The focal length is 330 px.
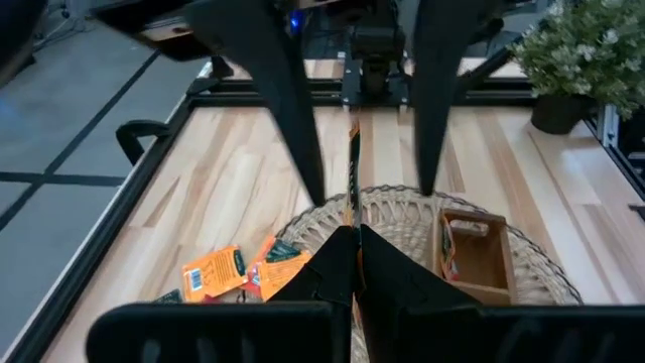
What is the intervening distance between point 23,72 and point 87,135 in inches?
52.52

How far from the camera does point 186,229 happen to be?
1.494 ft

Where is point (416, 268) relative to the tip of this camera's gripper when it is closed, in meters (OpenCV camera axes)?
(0.011, 0.000, -0.036)

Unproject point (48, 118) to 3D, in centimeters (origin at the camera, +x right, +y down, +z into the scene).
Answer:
(-186.1, -44.7, 217.9)

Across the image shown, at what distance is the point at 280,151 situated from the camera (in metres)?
0.556

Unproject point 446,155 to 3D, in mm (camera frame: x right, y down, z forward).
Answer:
(197, -46, 525)

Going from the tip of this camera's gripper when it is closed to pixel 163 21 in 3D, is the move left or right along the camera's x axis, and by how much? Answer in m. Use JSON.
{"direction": "left", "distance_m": 0.073}

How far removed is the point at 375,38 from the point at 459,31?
0.462m

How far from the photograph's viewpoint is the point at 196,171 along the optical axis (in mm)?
534

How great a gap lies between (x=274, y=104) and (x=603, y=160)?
58.6 cm

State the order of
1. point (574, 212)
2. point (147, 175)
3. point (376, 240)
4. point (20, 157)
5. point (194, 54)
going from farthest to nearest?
point (20, 157), point (147, 175), point (574, 212), point (194, 54), point (376, 240)

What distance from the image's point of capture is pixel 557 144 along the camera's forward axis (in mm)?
527

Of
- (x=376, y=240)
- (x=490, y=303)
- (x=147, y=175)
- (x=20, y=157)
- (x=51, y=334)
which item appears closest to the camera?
(x=376, y=240)

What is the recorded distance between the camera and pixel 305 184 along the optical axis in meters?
0.121

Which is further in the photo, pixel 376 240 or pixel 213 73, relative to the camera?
pixel 213 73

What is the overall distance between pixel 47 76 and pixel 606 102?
346.4 cm

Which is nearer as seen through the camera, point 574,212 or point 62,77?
point 574,212

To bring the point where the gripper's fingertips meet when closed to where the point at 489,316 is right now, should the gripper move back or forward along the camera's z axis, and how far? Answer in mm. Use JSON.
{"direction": "back", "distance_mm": 75}

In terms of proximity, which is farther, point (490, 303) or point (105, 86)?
point (105, 86)

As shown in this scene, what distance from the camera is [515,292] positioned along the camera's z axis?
31.3cm

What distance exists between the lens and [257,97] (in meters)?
0.648

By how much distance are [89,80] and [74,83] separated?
0.107m

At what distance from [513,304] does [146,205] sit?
1.611 ft

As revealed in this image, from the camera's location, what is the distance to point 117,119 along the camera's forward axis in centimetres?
212.6

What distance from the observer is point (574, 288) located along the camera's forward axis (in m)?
0.359

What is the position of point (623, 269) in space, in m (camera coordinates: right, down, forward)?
(0.348, 0.099, 0.375)

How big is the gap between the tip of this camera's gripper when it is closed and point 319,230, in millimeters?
331
